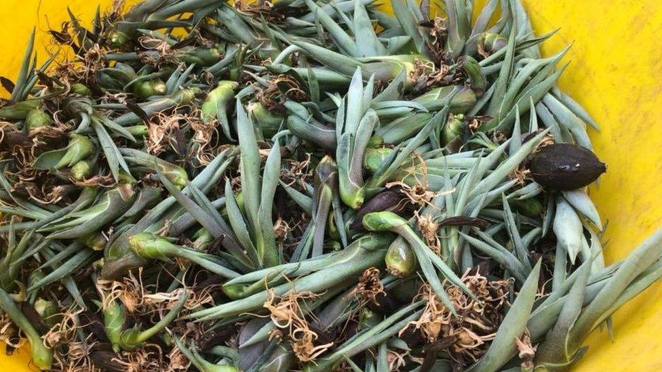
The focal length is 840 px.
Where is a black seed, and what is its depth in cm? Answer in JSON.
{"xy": [565, 167], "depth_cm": 48.7}
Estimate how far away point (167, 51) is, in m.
0.589
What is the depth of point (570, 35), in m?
0.579
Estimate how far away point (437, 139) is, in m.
0.532
